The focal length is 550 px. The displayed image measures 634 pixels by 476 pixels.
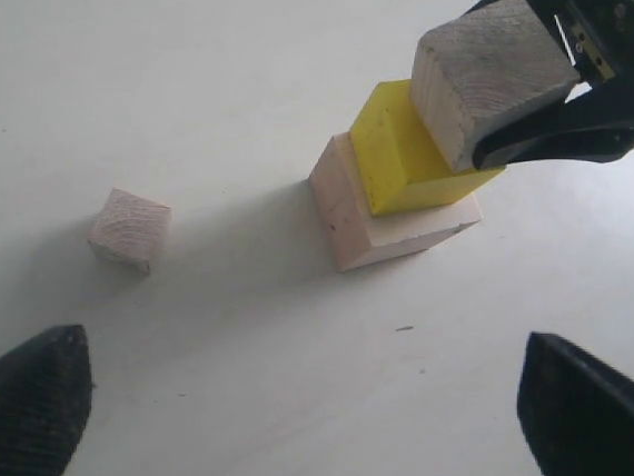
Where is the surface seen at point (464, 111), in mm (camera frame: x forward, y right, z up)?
(224, 60, 52)

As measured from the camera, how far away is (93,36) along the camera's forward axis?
16.20 inches

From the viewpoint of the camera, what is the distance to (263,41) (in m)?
0.444

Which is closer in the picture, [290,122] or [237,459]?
[237,459]

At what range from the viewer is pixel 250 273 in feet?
1.288

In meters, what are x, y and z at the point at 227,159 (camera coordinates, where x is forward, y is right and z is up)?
(0.411, -0.068, 0.059)

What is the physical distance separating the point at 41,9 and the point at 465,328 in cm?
40.0

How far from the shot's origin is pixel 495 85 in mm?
223

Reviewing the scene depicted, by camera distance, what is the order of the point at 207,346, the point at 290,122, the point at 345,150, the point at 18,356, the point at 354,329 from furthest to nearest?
the point at 290,122 > the point at 354,329 > the point at 207,346 > the point at 345,150 > the point at 18,356

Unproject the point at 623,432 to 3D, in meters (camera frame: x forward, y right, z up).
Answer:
(0.089, 0.048, -0.030)

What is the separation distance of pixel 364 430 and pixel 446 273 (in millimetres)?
134

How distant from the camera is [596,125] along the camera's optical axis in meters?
0.215

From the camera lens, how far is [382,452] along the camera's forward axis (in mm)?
382

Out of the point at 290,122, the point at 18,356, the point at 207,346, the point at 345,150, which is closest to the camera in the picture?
the point at 18,356

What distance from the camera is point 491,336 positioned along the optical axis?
16.65 inches

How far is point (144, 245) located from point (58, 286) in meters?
0.070

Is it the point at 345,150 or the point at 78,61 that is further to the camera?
the point at 78,61

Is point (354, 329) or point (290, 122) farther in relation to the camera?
point (290, 122)

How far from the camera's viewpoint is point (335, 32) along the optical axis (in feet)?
1.517

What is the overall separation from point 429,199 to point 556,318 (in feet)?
0.609

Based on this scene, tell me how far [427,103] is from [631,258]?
312 mm

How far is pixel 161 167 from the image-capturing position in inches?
15.66
